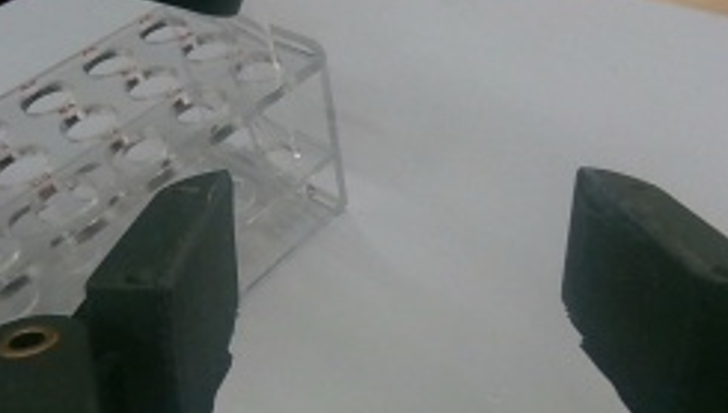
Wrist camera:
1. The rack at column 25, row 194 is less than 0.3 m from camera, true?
yes
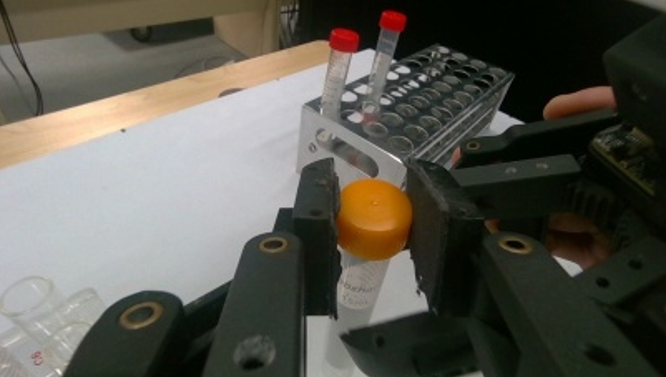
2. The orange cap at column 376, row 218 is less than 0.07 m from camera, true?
no
